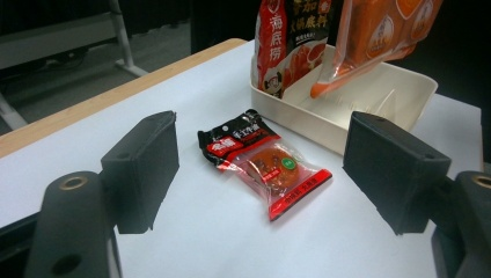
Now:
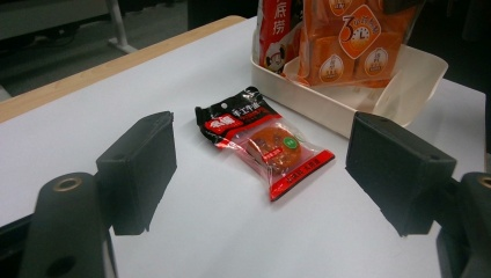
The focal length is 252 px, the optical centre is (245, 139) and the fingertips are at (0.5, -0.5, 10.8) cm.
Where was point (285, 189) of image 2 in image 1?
[284, 209]
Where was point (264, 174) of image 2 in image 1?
[264, 194]
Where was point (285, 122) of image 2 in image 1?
[284, 142]
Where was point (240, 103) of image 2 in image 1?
[240, 125]
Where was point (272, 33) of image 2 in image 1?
[269, 59]
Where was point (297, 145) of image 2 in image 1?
[294, 165]
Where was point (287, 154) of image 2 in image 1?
[286, 175]
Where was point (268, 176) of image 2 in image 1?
[267, 196]
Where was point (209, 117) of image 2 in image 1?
[211, 140]
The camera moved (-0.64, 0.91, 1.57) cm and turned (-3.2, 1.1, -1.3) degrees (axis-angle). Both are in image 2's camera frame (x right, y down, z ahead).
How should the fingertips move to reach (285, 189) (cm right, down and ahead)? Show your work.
Same point in image 1: (284, 209)
Lens distortion: small
With the camera's turn undone = (284, 209) rotated by (3.2, -1.1, 1.3) degrees = (277, 195)
Parallax in x = 277 - 285 = -8 px, too small to triangulate
Estimated depth ≈ 25.8 cm
Right of the camera = (x - centre x) · depth / focal length = (285 - 245) · 25.8 / 252 = 4.1 cm
Down from the camera = (y - centre y) · depth / focal length = (189 - 139) · 25.8 / 252 = 5.1 cm
From the fingertips = (right, down, depth) - fingertips = (4.1, 5.1, 25.8) - (0.5, -0.5, 10.8) = (3.6, 5.6, 15.0) cm
Would the fingertips close on that exact spot? no
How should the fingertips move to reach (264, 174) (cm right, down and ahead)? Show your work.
Same point in image 1: (264, 194)
Lens distortion: small
With the camera's turn undone = (264, 194) rotated by (3.2, -1.1, 1.3) degrees = (258, 180)
Parallax in x = 258 - 264 = -6 px, too small to triangulate
Estimated depth ≈ 27.2 cm
Right of the camera = (x - centre x) · depth / focal length = (264 - 245) · 27.2 / 252 = 2.1 cm
Down from the camera = (y - centre y) · depth / focal length = (174 - 139) · 27.2 / 252 = 3.8 cm
From the fingertips = (right, down, depth) - fingertips = (2.1, 3.8, 27.2) - (0.5, -0.5, 10.8) = (1.6, 4.3, 16.4) cm
Would the fingertips close on that exact spot? no
